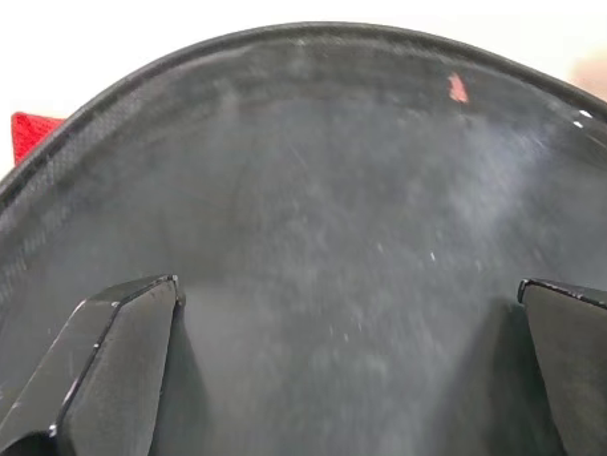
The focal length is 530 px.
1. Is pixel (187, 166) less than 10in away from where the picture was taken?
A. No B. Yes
B
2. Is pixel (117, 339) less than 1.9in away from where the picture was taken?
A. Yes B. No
B
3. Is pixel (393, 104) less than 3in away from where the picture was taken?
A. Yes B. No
B
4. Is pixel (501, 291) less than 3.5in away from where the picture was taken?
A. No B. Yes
A
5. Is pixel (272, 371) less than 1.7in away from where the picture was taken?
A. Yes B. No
B
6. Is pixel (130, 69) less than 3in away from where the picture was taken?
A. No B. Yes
A
